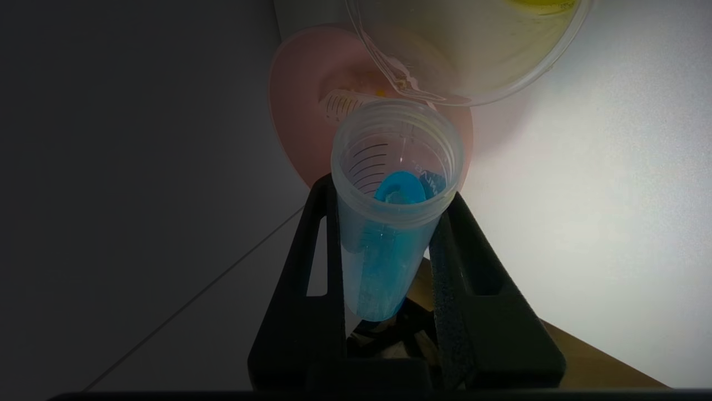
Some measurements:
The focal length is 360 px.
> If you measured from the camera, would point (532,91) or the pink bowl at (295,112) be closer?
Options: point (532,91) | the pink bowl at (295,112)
point (532,91)
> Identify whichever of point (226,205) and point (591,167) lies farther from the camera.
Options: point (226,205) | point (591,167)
point (226,205)
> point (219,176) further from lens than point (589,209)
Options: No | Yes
Yes
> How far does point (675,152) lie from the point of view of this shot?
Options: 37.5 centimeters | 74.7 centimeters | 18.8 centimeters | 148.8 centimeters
18.8 centimeters
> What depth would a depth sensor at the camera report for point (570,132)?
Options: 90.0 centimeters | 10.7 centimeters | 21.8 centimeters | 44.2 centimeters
21.8 centimeters
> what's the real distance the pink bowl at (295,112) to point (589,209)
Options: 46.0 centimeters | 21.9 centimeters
21.9 centimeters
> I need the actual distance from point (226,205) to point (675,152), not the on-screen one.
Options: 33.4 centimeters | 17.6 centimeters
33.4 centimeters
